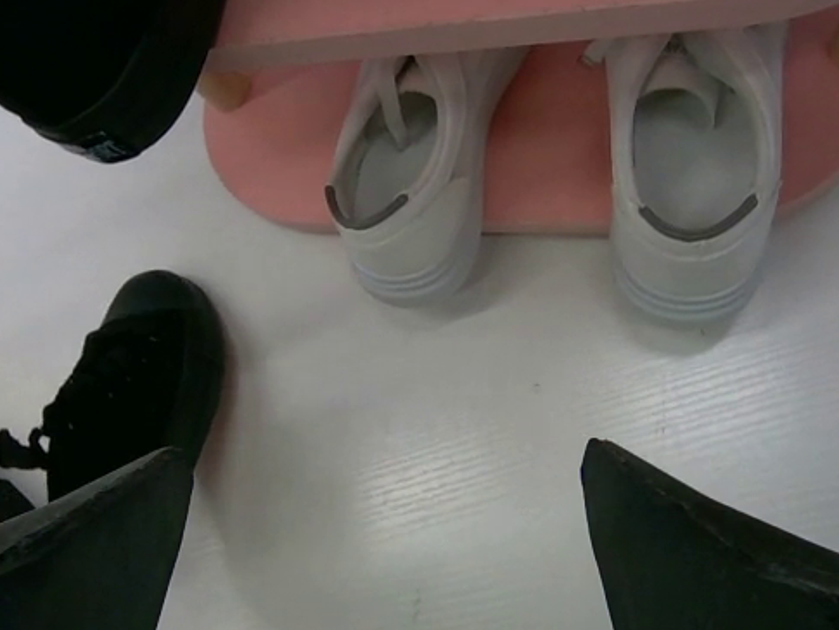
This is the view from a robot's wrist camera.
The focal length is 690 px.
Input: In the wrist camera image, does the white sneaker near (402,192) need to be moved right or left to be at the black shoe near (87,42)?
Output: left
Input: Which way does the white sneaker have to go in the picture to reach the black shoe? Up or down?
Output: up
Input: Hey, if I nudge the gripper 200 mm forward, are the fingertips going to end up past the black shoe?
Output: yep
